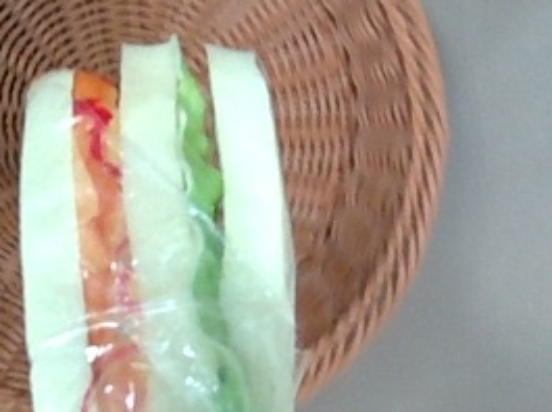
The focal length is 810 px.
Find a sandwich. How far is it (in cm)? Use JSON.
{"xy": [157, 329], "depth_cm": 13.4}
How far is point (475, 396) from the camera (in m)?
0.422
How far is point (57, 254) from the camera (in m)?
0.137
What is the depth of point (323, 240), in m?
0.383
